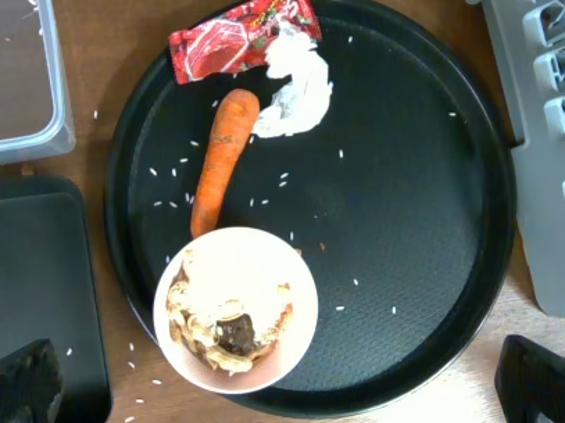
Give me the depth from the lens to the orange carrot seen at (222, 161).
360 mm

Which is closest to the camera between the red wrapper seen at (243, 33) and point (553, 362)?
Point (553, 362)

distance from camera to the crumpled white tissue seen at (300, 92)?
385 mm

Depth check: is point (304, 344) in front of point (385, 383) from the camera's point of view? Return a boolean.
True

